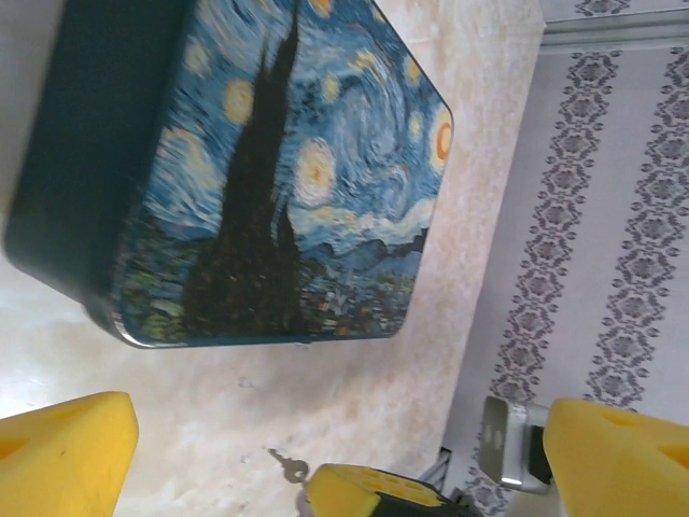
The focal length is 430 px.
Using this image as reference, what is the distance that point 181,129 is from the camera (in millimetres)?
101

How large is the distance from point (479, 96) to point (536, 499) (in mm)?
416

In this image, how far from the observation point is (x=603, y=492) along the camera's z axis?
0.247ft

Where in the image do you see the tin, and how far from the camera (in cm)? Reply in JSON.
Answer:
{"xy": [269, 172], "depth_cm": 12.8}

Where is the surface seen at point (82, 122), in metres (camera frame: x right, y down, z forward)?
(-0.071, -0.039, 0.116)

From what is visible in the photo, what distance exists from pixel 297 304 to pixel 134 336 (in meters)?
0.062

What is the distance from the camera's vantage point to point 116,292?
0.318 ft

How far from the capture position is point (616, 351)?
0.623 m

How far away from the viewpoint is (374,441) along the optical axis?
1.431 feet

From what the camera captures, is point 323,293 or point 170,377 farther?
point 170,377

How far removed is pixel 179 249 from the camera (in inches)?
4.25

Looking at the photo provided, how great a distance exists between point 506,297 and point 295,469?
513 mm

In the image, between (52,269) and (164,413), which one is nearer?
(52,269)

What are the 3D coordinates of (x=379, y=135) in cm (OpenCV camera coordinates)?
(1.7, -5.2, 17.5)

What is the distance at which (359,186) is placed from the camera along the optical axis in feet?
0.560

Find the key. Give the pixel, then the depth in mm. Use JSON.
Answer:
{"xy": [286, 465], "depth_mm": 309}

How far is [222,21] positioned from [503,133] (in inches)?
22.08

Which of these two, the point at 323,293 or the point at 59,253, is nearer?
the point at 59,253

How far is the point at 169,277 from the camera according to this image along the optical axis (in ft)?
0.352
